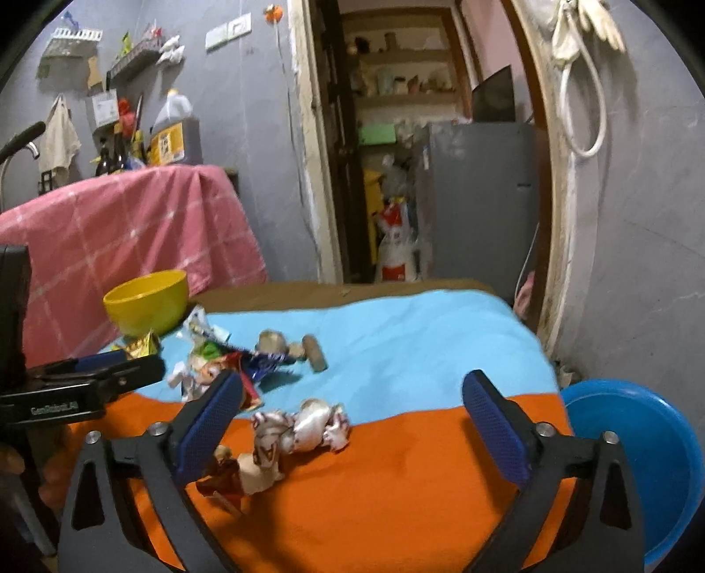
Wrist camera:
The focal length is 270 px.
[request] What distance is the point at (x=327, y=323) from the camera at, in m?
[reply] 0.268 meters
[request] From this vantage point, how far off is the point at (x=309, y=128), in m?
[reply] 0.616 meters
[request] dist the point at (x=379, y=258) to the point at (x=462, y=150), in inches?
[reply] 35.3 inches
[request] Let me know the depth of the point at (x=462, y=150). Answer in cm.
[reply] 87.1 centimeters
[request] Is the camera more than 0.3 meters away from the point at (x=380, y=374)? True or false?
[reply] False
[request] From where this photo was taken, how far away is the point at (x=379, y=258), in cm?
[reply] 167.0 centimeters
